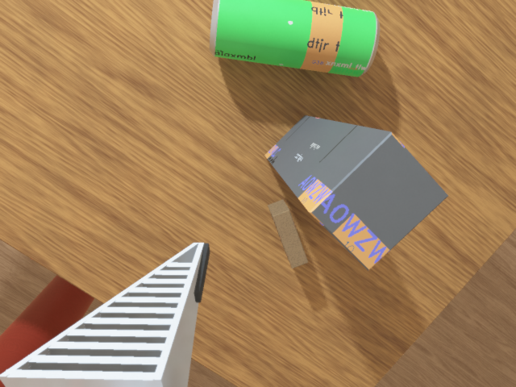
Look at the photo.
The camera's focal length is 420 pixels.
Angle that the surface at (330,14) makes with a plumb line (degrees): 55°
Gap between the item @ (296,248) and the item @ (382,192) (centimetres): 1.7 centimetres
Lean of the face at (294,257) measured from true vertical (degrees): 90°
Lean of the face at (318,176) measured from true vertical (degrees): 0°
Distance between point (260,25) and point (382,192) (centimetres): 18.7 centimetres
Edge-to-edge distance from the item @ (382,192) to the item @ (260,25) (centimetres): 3.9 centimetres
